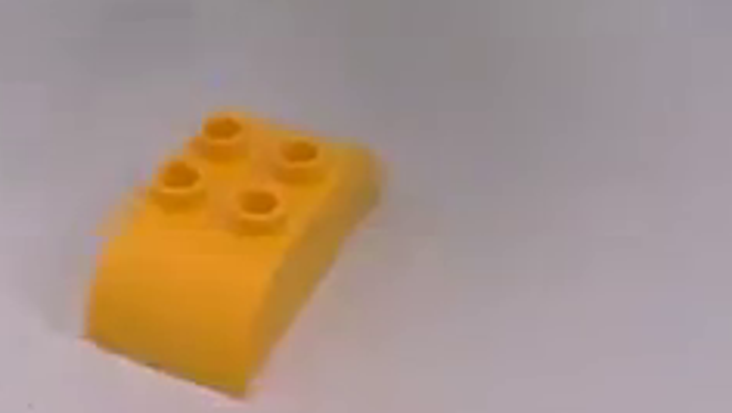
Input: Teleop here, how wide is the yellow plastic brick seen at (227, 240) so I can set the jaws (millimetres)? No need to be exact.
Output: 36 millimetres
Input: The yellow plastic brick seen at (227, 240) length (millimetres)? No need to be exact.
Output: 52 millimetres
